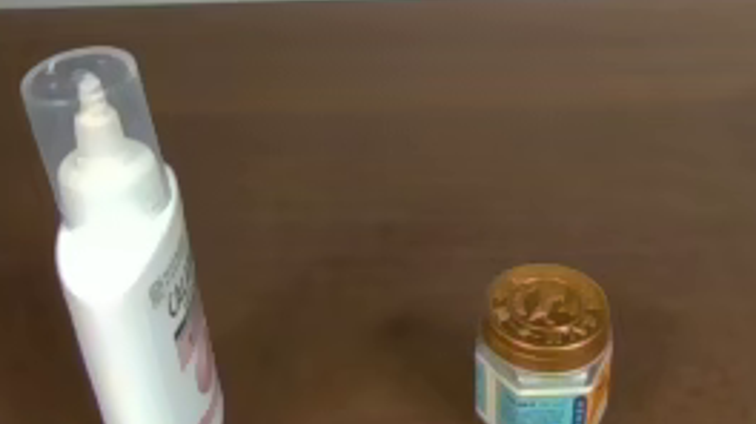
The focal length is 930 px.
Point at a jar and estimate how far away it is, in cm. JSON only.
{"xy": [545, 330], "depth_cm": 28.2}
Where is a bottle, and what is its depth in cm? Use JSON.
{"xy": [124, 253], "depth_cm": 24.0}
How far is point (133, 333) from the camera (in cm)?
24.7
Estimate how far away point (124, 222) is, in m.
0.240
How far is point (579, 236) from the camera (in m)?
0.399
